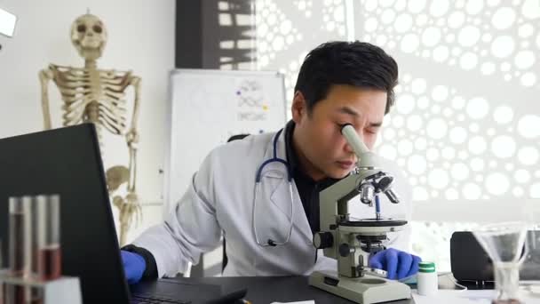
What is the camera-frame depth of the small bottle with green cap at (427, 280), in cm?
105.9
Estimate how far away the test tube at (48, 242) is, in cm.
44.1
